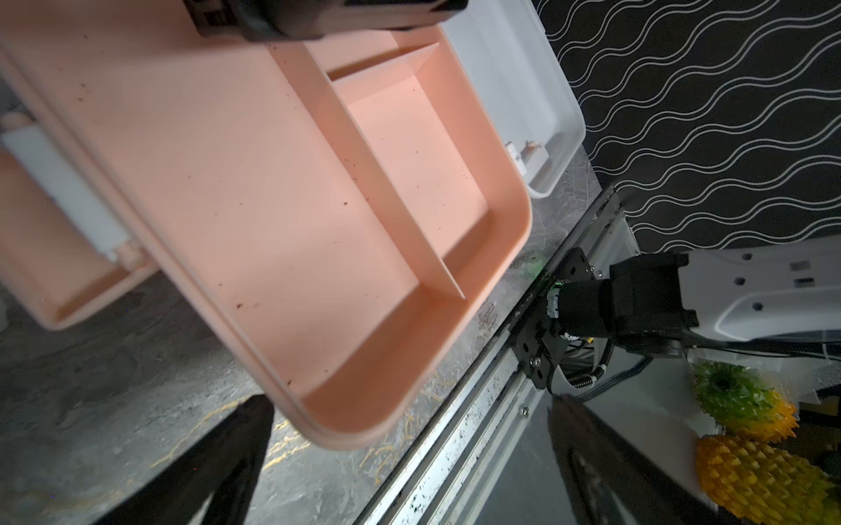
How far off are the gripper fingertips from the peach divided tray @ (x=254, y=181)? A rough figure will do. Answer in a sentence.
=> The peach divided tray @ (x=254, y=181) is 11 cm away.
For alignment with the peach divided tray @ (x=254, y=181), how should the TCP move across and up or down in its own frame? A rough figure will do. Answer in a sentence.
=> Aligning the claw with the peach divided tray @ (x=254, y=181) in the end effector's frame takes 7 cm to the left and 6 cm up.
